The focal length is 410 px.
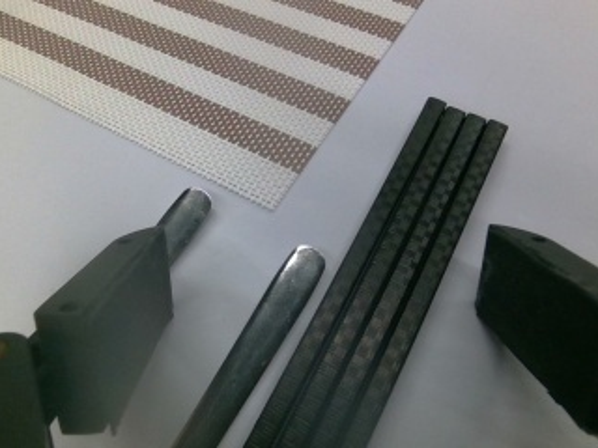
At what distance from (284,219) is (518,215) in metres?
0.066

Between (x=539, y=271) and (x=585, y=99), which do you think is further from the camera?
(x=585, y=99)

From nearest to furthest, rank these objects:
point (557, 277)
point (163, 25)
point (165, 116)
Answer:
point (557, 277), point (165, 116), point (163, 25)

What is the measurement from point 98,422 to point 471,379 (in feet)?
0.257

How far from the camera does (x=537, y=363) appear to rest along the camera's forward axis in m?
0.072

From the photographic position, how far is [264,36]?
15.0 centimetres

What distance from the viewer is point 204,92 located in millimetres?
137

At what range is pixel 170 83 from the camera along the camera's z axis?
0.139 metres

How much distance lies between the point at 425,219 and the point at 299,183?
37 millimetres

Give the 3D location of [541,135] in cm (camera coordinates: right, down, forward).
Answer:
(7.6, -2.8, 12.9)

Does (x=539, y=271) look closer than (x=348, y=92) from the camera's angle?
Yes

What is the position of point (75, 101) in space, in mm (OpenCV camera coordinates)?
(-76, -42, 135)

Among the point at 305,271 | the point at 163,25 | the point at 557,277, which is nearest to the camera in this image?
the point at 557,277

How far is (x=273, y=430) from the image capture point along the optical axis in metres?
0.086

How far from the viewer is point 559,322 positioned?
0.067 meters

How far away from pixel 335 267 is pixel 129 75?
0.328 ft

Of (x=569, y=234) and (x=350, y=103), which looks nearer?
(x=569, y=234)

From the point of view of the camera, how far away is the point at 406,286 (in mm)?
100

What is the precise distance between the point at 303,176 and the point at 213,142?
0.031 m

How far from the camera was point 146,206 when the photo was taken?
116 mm

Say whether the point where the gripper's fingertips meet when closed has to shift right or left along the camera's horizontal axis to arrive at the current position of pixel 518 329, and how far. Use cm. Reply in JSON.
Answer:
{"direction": "right", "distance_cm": 3.6}

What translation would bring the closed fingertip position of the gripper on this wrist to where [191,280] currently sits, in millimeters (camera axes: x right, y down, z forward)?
(-34, 9, -7)

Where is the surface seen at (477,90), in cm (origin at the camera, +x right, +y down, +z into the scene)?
(6.0, -4.5, 13.8)

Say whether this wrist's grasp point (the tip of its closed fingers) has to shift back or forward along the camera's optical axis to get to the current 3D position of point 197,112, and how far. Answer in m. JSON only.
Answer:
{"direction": "forward", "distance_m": 0.020}

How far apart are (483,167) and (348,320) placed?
0.059 meters

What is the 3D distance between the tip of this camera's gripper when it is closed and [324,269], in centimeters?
0.8

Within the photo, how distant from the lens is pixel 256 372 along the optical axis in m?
0.094
